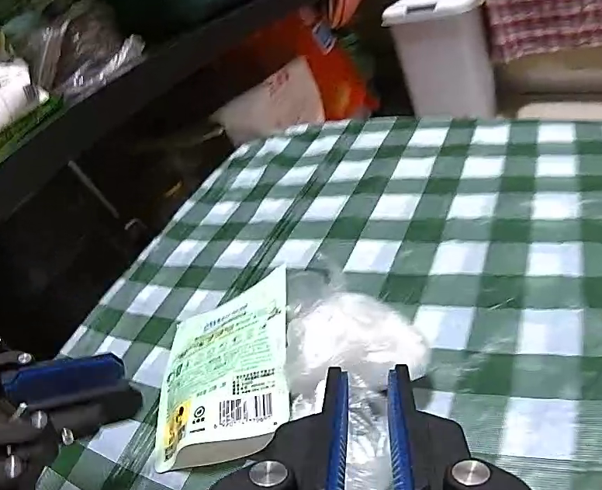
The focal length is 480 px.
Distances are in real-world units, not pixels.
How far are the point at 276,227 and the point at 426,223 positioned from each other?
125mm

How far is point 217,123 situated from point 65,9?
0.273 m

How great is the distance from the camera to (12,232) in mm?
462

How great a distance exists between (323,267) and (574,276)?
16.5 centimetres

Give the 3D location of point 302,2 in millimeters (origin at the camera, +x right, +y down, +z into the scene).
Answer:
(-7, -375, 672)

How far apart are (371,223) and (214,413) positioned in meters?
0.187

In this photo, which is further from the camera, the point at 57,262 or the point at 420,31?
the point at 420,31

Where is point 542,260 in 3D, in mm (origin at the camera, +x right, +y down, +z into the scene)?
(145, 8, 261)

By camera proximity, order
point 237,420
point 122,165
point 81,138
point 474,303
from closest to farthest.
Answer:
point 237,420 → point 474,303 → point 81,138 → point 122,165

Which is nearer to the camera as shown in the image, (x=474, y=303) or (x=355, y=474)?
(x=355, y=474)

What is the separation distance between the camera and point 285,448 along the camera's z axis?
0.091 m

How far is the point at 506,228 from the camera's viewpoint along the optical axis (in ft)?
0.969

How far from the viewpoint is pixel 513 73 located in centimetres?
109.2

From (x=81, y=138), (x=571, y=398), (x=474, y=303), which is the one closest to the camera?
(x=571, y=398)

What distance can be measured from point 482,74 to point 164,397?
98.1 centimetres

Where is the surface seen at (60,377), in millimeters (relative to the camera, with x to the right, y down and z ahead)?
(-107, 55, 184)

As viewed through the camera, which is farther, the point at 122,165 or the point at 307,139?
the point at 122,165

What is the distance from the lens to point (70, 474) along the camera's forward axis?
25.2 cm

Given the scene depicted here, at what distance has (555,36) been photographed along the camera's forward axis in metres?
0.925

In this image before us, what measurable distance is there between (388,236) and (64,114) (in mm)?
288

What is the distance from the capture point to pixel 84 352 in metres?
0.348

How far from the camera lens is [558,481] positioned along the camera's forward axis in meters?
0.158

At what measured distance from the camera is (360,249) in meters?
0.331
